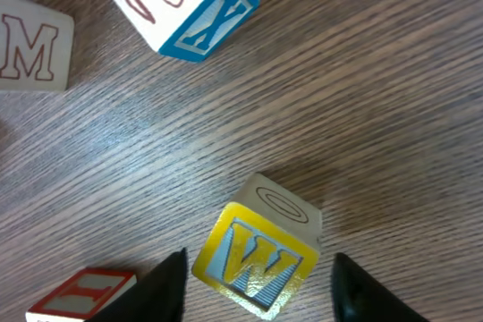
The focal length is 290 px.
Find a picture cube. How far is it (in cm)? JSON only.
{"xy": [257, 259], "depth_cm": 8.4}
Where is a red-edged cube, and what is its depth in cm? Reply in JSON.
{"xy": [96, 285], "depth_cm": 12.5}
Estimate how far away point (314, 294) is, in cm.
11.7
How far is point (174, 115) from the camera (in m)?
0.114
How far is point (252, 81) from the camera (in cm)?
10.4
